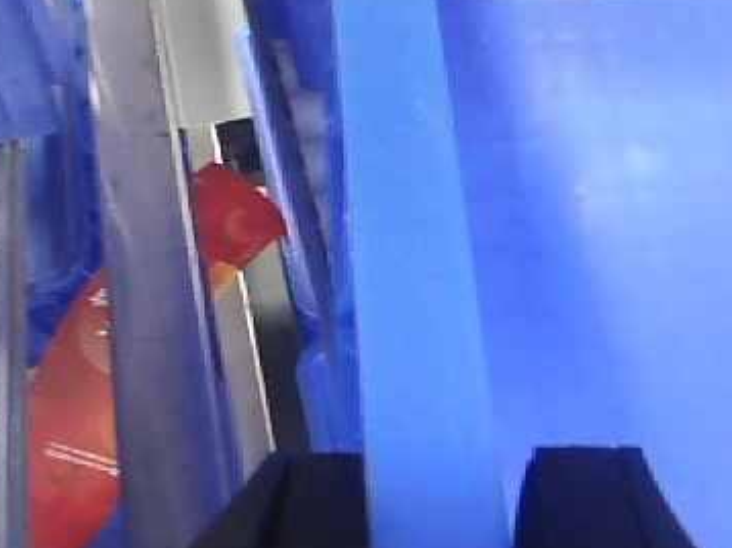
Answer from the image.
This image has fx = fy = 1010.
* **farther from lens, pixel column 647, row 272 or pixel column 352, row 135:** Pixel column 647, row 272.
* **deeper object, pixel column 632, row 530 vs pixel column 632, row 275:** Pixel column 632, row 275.
* **pixel column 616, row 68 depth:** 34.9 cm.
* **pixel column 193, row 487 z distance from camera:** 37.6 cm.
